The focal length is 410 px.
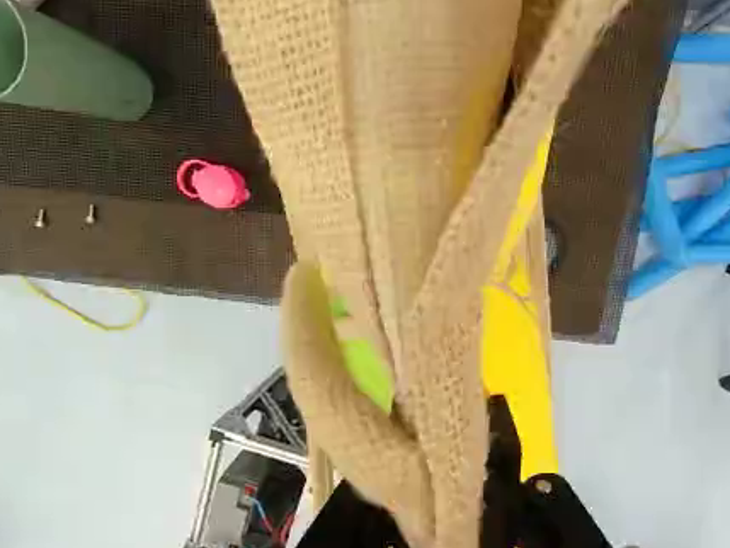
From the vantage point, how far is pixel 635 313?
41.49 inches

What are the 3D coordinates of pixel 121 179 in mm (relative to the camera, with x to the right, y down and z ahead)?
(-292, -113, 583)

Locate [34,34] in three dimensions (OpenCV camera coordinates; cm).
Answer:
(-26.3, -19.2, 39.9)

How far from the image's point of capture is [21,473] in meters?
1.552

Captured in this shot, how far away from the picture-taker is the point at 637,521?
45.15 inches

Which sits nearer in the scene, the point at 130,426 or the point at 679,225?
the point at 679,225

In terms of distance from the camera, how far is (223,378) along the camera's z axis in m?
1.347

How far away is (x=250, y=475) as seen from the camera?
82.1 centimetres

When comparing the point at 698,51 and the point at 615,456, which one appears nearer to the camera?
the point at 698,51

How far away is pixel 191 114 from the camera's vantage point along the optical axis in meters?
0.550

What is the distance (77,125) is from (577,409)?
1.285 m

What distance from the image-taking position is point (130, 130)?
0.570 metres

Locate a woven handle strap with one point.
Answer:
[444, 382]

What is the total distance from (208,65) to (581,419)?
1248 millimetres

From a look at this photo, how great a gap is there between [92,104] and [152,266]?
19.5 centimetres

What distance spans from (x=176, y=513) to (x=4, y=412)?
0.634 metres

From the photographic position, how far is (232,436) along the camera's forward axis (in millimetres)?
694
